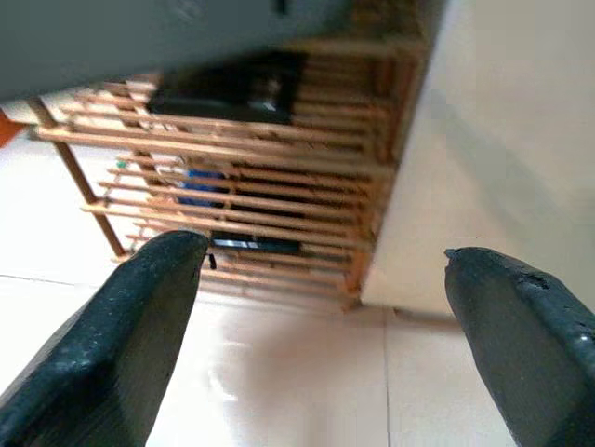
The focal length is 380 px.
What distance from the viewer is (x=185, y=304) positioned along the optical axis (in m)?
0.089

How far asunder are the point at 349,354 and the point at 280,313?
17.0 centimetres

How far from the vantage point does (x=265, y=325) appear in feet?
2.682

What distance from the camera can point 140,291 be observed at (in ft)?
0.215

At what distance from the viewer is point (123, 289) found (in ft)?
0.217

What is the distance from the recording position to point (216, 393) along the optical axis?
735mm

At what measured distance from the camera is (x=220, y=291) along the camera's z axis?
0.847m

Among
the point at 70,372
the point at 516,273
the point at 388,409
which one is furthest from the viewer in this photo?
the point at 388,409

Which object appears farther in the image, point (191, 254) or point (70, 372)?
point (191, 254)

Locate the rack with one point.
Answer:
[270, 202]

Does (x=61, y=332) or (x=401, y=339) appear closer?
(x=61, y=332)

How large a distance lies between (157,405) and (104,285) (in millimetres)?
30

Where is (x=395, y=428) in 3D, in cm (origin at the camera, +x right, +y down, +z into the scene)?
(18.2, 38.9, 69.7)

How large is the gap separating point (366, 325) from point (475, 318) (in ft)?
2.536

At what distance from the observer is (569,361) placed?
2.38 inches

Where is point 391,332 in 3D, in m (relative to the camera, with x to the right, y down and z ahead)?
(0.203, 0.246, 0.814)

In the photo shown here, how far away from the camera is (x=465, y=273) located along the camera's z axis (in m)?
0.091

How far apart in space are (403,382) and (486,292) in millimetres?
761
